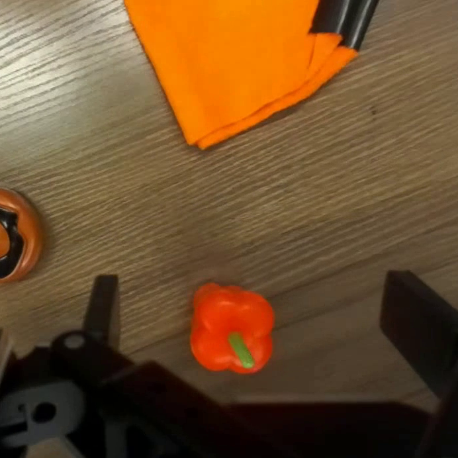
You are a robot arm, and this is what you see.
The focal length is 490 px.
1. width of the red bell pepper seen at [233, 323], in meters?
Roughly 0.047 m
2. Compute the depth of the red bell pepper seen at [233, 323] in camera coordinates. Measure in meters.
Roughly 0.272 m
